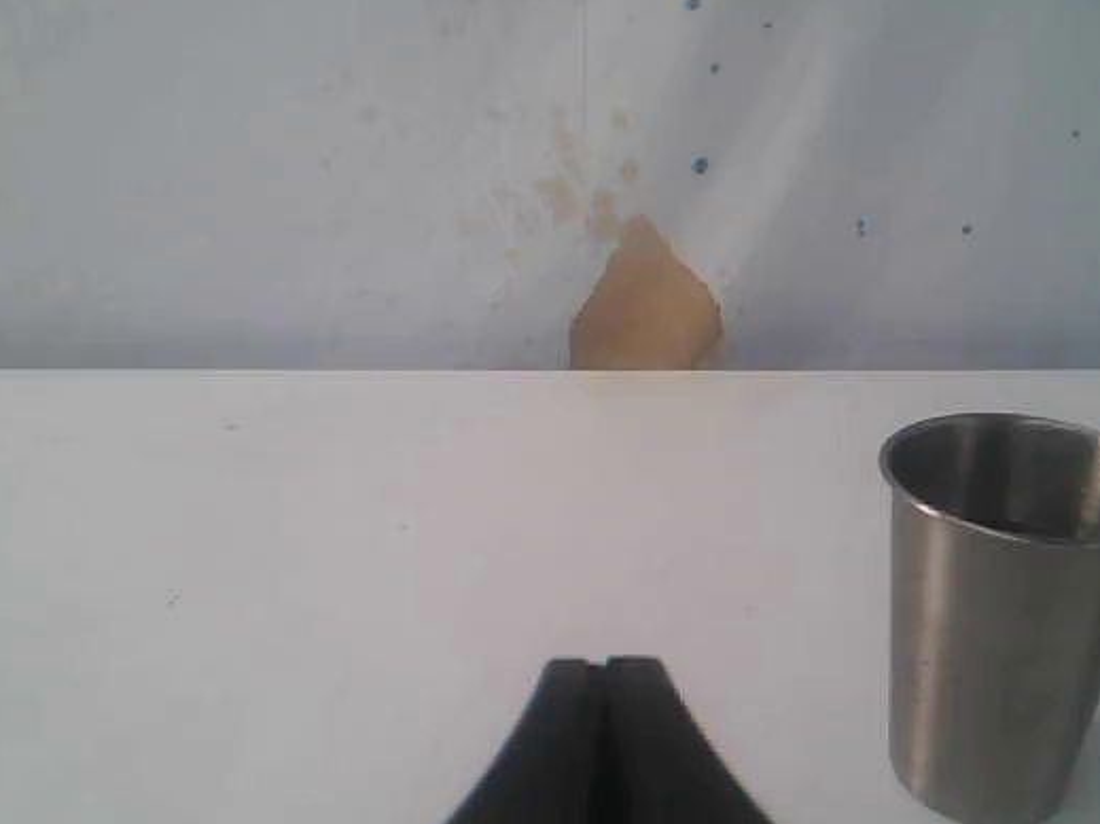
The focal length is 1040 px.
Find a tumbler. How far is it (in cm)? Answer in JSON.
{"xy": [1020, 613], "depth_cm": 31.0}
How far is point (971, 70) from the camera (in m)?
0.683
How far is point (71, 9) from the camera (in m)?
0.683
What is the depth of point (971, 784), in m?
0.352
